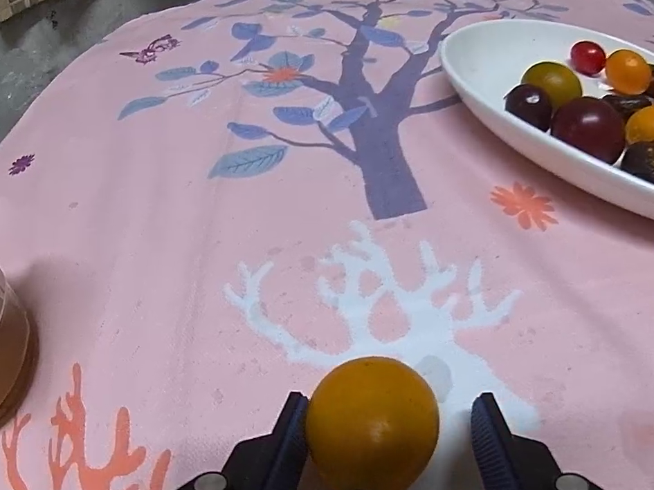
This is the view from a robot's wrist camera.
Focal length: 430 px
Input: Looking at the orange at (x=371, y=430), would the plate at (x=465, y=59) have to come closer to the camera or go farther from it to end up there?
Output: Closer.
Input: Moving the plate at (x=465, y=59) toward the orange at (x=371, y=430): up or down, as seen in the picture?
Output: Down.
Input: Horizontally speaking, does the plate at (x=465, y=59) need to move left or right to be in the middle of the image?
Output: Left.
Input: Would you say the orange at (x=371, y=430) is narrower than 8 centimeters? Reply YES or NO.
Output: YES.
